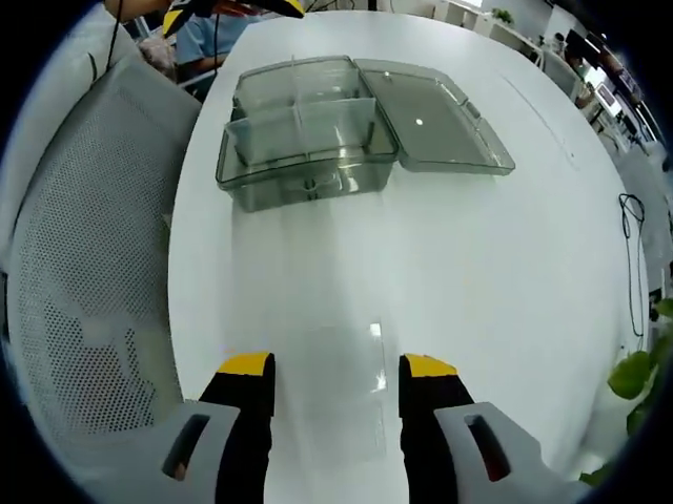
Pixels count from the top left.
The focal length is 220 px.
In camera coordinates, the spot at 202,120 has a depth of 20.1 cm.
The spot at 447,395 appears at a camera distance of 6.3 cm.
The camera is separated from the spot at 227,119 by 19.6 cm.
Along the camera's viewing axis, the spot at 209,370 is 12.8 cm out.
